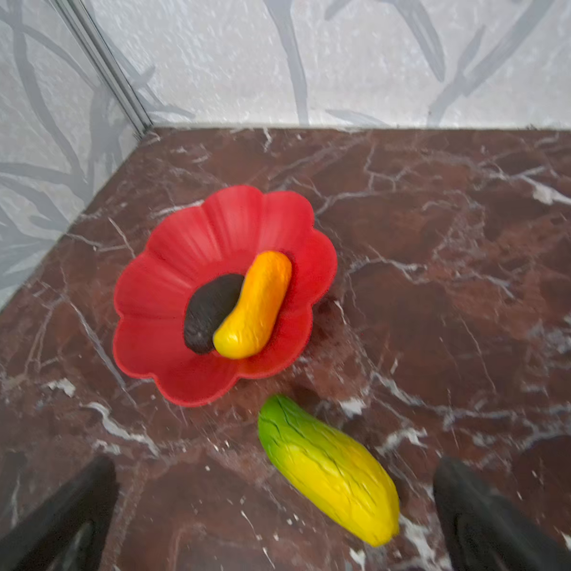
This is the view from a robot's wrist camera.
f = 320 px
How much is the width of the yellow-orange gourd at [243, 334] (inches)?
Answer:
1.6 inches
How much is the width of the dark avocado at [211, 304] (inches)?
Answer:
1.6 inches
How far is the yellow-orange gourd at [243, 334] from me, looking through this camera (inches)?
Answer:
12.0 inches
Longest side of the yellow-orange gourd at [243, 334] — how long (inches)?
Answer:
4.6 inches
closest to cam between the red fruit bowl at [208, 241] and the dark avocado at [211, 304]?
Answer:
the dark avocado
